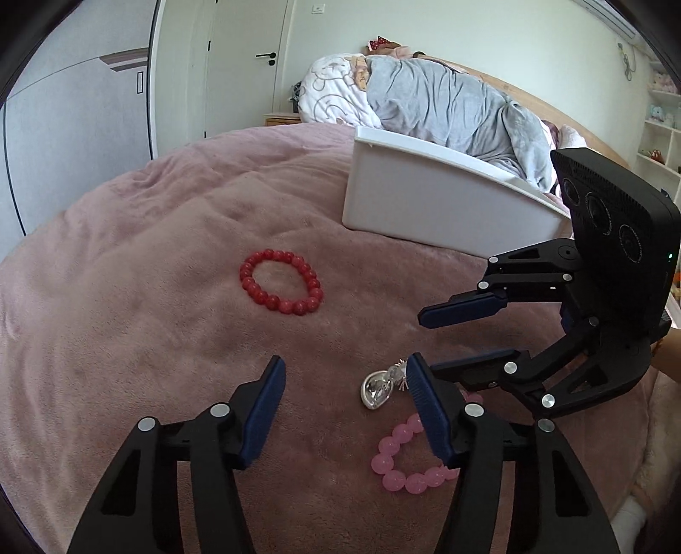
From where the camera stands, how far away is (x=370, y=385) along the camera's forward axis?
14.9 centimetres

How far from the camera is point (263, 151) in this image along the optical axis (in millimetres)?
400

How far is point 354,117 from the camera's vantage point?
2.805 feet

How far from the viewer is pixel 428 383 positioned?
0.092 meters

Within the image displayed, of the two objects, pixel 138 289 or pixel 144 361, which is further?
pixel 138 289

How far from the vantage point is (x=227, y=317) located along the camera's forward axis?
0.521 feet

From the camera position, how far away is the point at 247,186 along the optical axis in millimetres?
297

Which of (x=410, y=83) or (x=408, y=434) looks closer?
(x=408, y=434)

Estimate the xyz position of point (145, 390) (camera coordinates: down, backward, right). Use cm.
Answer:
(5.1, -10.2, -10.5)

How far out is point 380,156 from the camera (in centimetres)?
21.5

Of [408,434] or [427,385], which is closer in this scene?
[427,385]

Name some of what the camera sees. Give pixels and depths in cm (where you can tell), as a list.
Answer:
- printed pillow (332,92): 78.7 cm
- white box (443,213): 25.3 cm
- door (247,64)
- red bead bracelet (281,288)
- silver brooch (379,387): 15.0 cm
- pink bead bracelet (409,458)

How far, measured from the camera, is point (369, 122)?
0.880m

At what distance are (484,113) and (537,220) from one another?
34.87 inches

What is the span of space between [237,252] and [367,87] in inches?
37.51

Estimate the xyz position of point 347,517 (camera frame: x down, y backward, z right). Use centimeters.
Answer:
(10.5, -8.9, 0.2)

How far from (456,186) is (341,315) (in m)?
0.173

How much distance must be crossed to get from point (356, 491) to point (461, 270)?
0.223 meters
